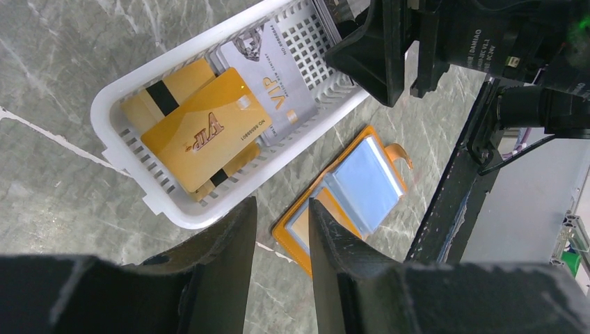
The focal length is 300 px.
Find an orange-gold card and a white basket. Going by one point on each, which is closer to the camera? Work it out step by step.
Orange-gold card: pixel (216, 123), depth ≈ 22.4 cm
White basket: pixel (339, 97), depth ≈ 27.7 cm
Depths: 22.4 < 27.7
Closer: orange-gold card
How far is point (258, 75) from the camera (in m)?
0.238
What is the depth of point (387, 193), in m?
0.345
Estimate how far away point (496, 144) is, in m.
0.470
